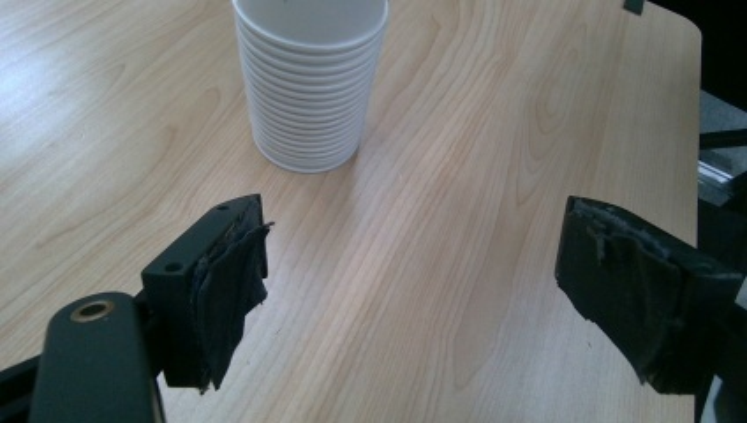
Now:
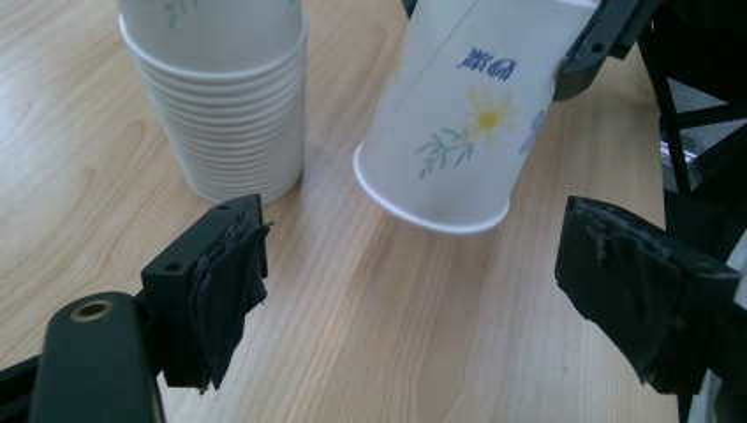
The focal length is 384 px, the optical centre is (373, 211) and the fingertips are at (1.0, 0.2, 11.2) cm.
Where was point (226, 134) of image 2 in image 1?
[299, 101]
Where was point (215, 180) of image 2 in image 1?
[283, 143]
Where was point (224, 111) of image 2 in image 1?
[301, 79]
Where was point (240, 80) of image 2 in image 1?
[321, 52]
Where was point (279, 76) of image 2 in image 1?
[355, 55]
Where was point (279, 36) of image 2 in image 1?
[364, 18]
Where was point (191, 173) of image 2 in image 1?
[261, 135]
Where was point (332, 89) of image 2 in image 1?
[388, 73]
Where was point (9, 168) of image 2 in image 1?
[104, 122]
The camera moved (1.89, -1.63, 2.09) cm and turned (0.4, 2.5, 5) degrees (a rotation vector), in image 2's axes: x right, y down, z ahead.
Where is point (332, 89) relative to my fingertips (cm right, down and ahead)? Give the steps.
In image 1: (388, 73)
Lens distortion: small
With the camera's turn undone = (388, 73) rotated by (-0.4, -2.5, -5) degrees = (359, 76)
Disparity in x = 359 - 332 = 27 px
Pixels from centre = 359 - 373 = -14 px
Depth = (focal length * move right - pixels from centre * move ahead) / disparity = (384 * 1.89 - (-14) * 2.09) / 27 = (725.76 - (-29.26)) / 27 = 755.02 / 27 = 28.0 cm
Right of the camera = (x - centre x) * depth / focal length = (332 - 373) * 28.0 / 384 = -3.0 cm
Down from the camera = (y - centre y) * depth / focal length = (89 - 211) * 28.0 / 384 = -8.9 cm
Offset = (right, down, depth) - fingertips = (-3.0, -8.9, 28.0) - (1.0, 0.2, 11.2) = (-4.0, -9.1, 16.8) cm
If I closed now, would that point be between the fingertips? no
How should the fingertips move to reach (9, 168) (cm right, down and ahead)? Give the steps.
In image 1: (104, 122)
Lens distortion: small
With the camera's turn undone = (104, 122) rotated by (-0.4, -2.5, -5) degrees = (72, 147)
Disparity in x = 72 - 9 = 63 px
Pixels from centre = 72 - 373 = -301 px
Depth = (focal length * move right - pixels from centre * move ahead) / disparity = (384 * 1.89 - (-301) * 2.09) / 63 = (725.76 - (-629.09)) / 63 = 1354.85 / 63 = 21.5 cm
Right of the camera ≈ -20.6 cm
Down from the camera ≈ -2.5 cm
Offset = (right, down, depth) - fingertips = (-20.6, -2.5, 21.5) - (1.0, 0.2, 11.2) = (-21.6, -2.7, 10.3) cm
If I closed now, would that point be between the fingertips? no
